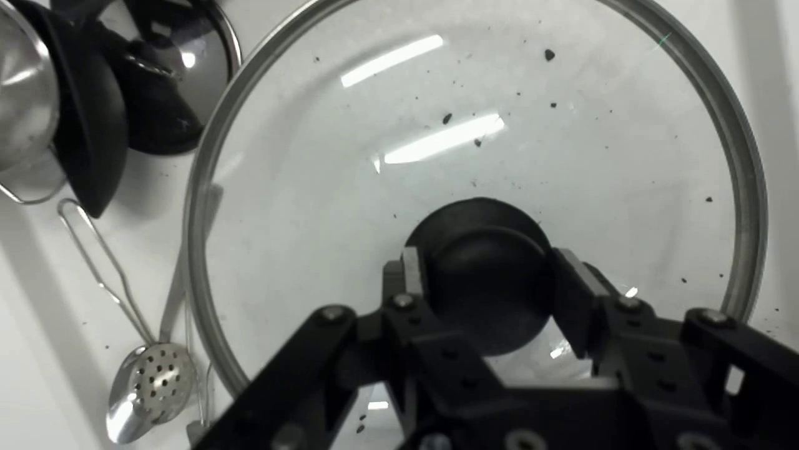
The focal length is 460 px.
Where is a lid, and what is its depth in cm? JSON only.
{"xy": [409, 107], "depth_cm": 26.7}
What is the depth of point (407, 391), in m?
0.109
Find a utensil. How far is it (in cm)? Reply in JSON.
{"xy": [153, 380], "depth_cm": 29.0}
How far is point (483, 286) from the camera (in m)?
0.152
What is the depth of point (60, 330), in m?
0.305
